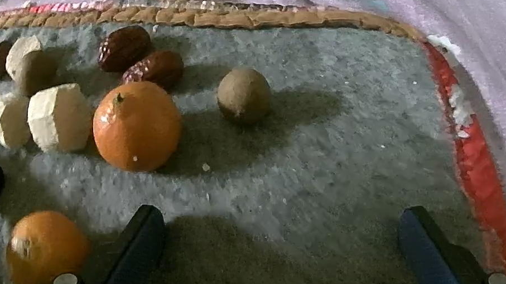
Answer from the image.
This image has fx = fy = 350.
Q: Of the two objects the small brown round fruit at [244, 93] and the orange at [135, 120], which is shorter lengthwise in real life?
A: The small brown round fruit.
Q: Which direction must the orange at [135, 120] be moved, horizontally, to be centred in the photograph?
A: Right.
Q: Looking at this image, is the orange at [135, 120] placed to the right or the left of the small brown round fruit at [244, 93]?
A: Left.
